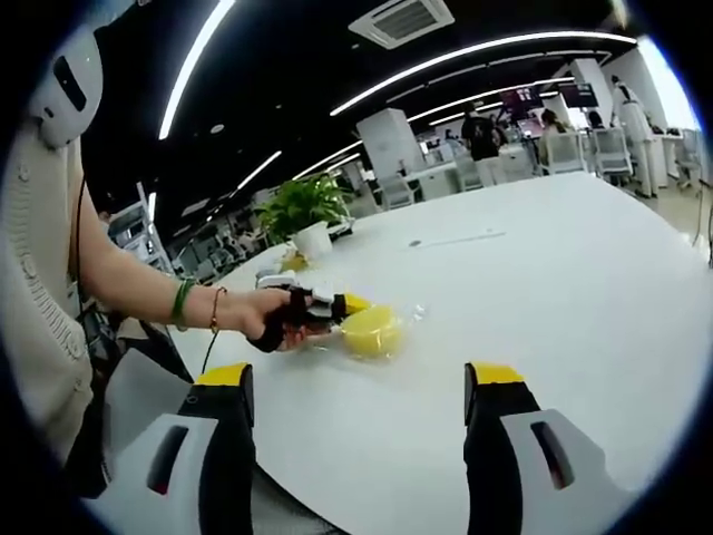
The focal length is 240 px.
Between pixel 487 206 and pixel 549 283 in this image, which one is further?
pixel 487 206

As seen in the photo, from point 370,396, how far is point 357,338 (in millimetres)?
81

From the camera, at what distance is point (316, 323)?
1.089 ft

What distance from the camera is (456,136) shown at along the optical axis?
4.903m

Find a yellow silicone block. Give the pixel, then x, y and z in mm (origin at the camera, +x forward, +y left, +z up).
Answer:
(373, 331), at (286, -20, -85)

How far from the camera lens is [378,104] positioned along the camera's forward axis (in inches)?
181.08

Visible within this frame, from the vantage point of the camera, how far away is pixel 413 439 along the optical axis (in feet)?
0.533

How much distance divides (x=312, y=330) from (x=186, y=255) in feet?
19.656

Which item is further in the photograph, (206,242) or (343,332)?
(206,242)

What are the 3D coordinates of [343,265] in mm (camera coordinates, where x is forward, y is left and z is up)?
(702, 43, -6)

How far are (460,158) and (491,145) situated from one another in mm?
618

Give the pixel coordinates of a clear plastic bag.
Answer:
(414, 318)

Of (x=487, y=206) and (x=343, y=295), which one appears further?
(x=487, y=206)

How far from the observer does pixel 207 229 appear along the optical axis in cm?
507.1

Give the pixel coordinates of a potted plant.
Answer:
[303, 212]

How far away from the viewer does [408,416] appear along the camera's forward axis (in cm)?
19.0

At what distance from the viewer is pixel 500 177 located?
7.594 ft

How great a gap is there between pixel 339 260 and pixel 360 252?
0.075m

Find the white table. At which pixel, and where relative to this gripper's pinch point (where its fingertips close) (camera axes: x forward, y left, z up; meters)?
(557, 289), offset (0.106, -0.260, 0.021)

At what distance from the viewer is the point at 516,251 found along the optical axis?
36.8 centimetres

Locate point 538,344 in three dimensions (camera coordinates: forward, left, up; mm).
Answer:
(185, -192, -87)
